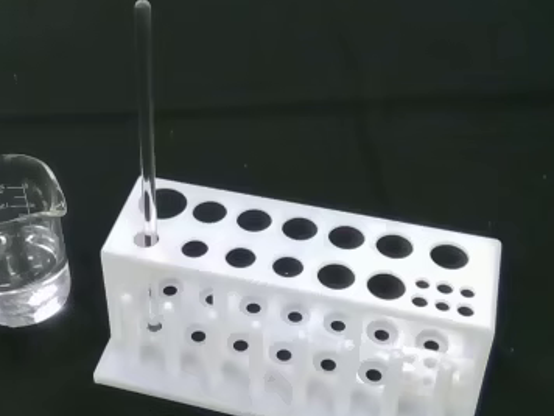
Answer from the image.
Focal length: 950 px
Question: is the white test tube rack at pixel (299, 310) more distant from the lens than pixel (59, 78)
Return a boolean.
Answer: False

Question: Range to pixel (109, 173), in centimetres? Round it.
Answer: Around 74 centimetres

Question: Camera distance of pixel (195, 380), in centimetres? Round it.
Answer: Around 60 centimetres

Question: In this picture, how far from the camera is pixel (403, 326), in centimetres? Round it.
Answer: Around 54 centimetres

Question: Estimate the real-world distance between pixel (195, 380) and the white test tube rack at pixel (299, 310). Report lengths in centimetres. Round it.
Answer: Around 9 centimetres

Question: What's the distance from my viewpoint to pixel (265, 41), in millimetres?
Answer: Around 879 millimetres

